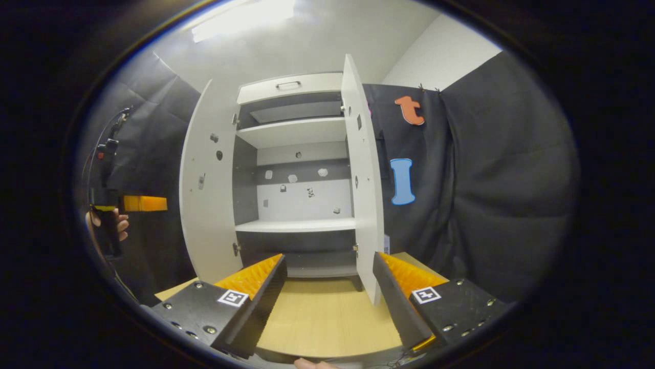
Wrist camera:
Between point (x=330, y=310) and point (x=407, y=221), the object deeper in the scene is point (x=407, y=221).
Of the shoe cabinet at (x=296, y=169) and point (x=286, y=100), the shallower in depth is point (x=286, y=100).
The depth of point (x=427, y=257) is 38.1 inches.
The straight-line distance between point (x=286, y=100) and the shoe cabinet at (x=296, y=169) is 16.5 inches.
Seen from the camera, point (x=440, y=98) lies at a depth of 35.7 inches.
